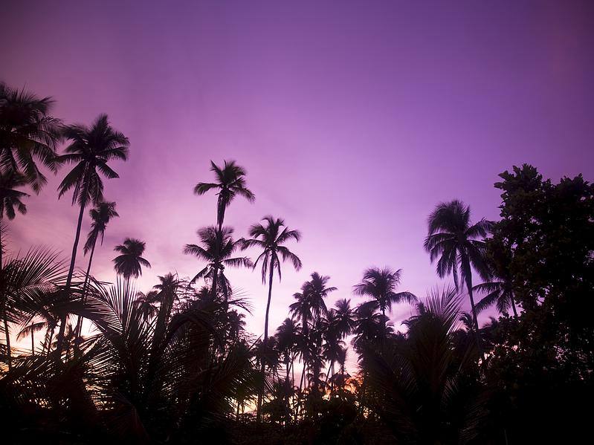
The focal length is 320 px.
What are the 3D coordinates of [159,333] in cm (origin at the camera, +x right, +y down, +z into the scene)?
(-217, 176, 516)

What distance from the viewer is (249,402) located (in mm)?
5888

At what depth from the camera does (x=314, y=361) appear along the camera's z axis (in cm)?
3969

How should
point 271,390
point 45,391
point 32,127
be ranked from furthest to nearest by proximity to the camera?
1. point 32,127
2. point 271,390
3. point 45,391

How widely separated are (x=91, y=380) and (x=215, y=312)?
2095 millimetres

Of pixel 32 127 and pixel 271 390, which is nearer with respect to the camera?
pixel 271 390

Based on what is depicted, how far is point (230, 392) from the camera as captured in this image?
5.49m

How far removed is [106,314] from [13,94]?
19.3 m

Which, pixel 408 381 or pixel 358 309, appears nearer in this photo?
pixel 408 381

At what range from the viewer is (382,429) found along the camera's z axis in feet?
19.1

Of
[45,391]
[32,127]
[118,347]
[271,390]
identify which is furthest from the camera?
[32,127]

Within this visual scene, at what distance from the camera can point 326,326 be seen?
42212 mm

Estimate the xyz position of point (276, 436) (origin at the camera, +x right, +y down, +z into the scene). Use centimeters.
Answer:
(-53, 557, 836)

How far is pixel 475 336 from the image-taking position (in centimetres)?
489

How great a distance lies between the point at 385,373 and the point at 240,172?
2367 centimetres

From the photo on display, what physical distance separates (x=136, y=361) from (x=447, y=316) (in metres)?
4.80

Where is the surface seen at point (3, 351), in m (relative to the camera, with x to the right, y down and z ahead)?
(-3.77, 1.65, 4.28)

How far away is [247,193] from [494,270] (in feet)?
68.4

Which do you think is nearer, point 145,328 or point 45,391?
point 45,391

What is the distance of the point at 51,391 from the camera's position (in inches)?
165

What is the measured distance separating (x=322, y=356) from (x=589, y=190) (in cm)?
4391

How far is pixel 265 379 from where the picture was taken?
19.8 feet

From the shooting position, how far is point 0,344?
4265 mm
